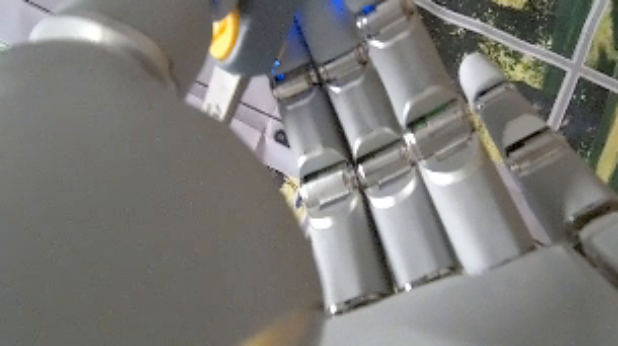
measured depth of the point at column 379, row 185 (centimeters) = 12.2
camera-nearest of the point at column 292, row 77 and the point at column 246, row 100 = point at column 292, row 77
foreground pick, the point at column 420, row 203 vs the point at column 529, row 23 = point at column 420, row 203
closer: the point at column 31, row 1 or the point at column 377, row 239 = point at column 377, row 239
